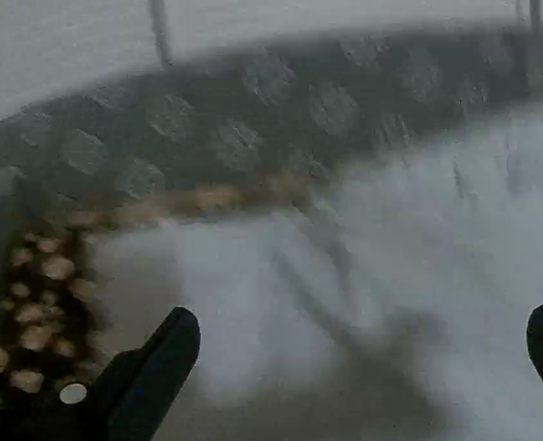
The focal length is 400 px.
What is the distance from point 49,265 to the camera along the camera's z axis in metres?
0.542

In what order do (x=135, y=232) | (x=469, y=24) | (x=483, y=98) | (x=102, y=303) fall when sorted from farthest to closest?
(x=469, y=24)
(x=483, y=98)
(x=135, y=232)
(x=102, y=303)

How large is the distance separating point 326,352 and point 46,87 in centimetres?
81.6

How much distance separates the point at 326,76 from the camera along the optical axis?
67.4 cm

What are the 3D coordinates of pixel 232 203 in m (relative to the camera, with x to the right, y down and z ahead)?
(-0.065, -0.028, 0.666)

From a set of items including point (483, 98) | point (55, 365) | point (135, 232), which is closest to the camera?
point (55, 365)

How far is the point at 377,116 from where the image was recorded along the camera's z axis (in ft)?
2.315

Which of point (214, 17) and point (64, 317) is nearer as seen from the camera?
point (64, 317)

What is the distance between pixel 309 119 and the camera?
2.263 feet

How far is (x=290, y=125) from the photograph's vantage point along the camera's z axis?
687 mm

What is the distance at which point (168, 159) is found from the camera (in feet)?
2.183

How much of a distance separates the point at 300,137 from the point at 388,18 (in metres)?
0.423

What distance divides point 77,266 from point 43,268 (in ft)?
0.196

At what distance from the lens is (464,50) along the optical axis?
0.688 metres

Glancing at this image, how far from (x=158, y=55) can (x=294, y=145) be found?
1.286ft

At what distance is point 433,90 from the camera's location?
70.5 centimetres

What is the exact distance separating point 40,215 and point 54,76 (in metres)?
0.351

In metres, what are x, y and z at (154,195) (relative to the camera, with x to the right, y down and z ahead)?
(-0.204, -0.042, 0.673)

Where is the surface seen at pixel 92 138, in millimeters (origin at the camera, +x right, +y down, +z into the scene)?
(-315, -135, 635)

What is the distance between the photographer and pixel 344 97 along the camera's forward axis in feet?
2.255

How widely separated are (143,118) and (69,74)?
313 millimetres

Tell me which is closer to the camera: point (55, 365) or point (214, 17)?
point (55, 365)
